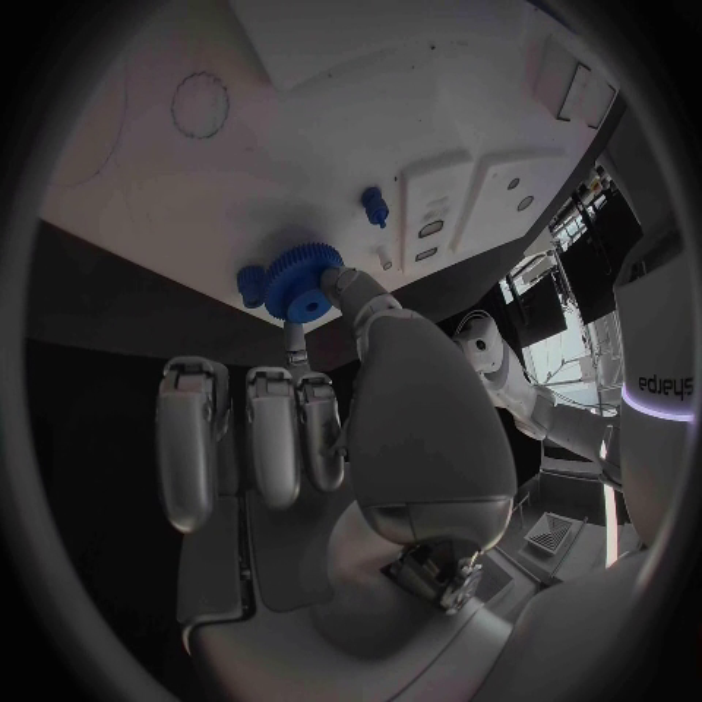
**Give me the range from the camera to point (x=452, y=146).**
8.6 centimeters

**Give me the range from the camera to point (x=457, y=202).**
12.5 centimeters

**Tell me the distance between the camera and point (x=177, y=332).**
16.2 centimeters

**Range to point (x=350, y=190)?**
10.5 centimeters

